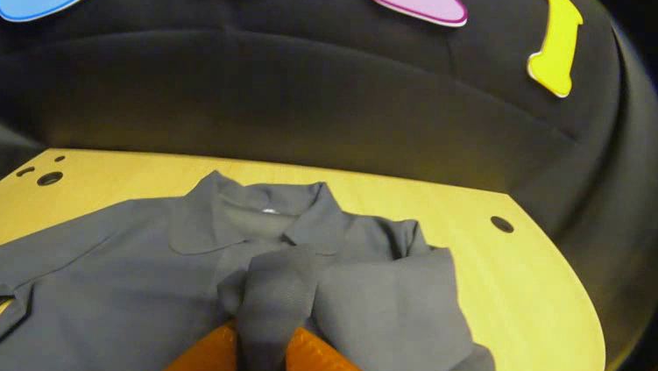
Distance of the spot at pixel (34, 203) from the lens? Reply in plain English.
261 millimeters.
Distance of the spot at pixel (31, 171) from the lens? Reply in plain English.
332 millimeters.
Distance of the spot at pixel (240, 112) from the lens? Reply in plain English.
415 millimeters.
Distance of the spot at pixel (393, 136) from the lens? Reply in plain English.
475 millimeters.
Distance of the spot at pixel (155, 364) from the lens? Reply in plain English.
137 millimeters.
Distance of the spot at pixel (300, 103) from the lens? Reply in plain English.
412 millimeters.
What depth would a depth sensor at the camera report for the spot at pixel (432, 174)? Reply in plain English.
Somewhere near 548 millimeters.
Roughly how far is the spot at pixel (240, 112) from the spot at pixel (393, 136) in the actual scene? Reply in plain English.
Just about 258 millimeters.
